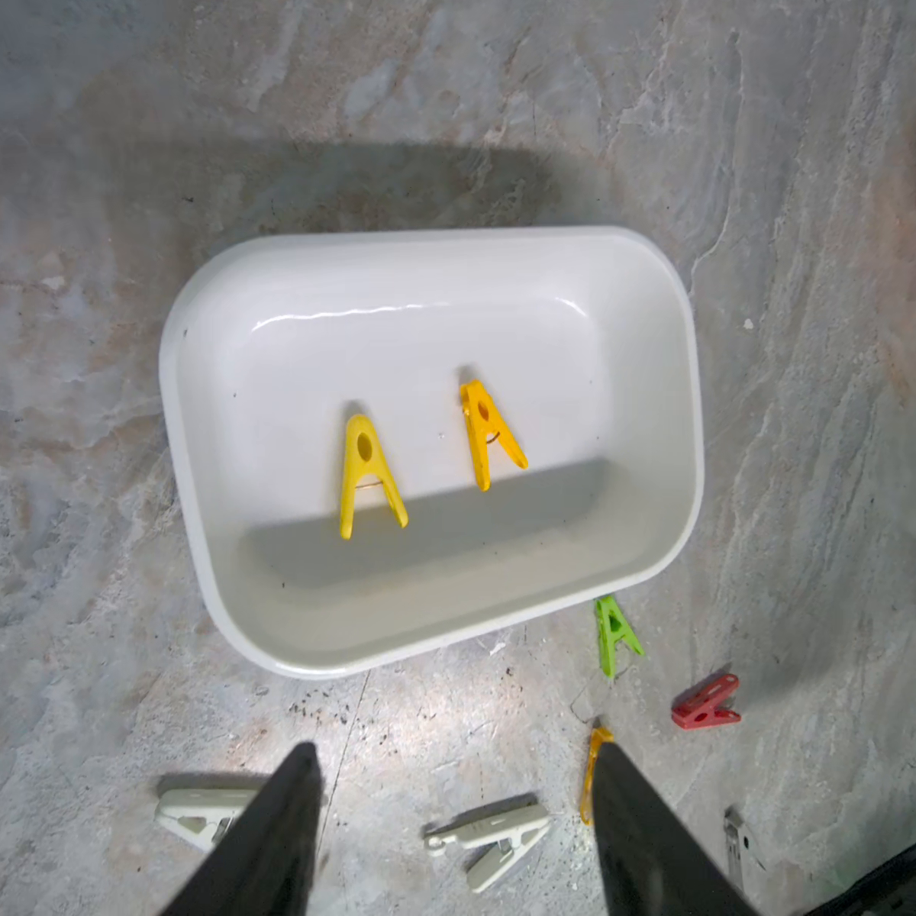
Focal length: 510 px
Input: length the white storage box @ [440, 259] please
Measure in cm.
Output: 24.8 cm
Input: what is distance of the white storage box @ [440, 259] to the camera
Measure in cm.
Output: 23.2 cm
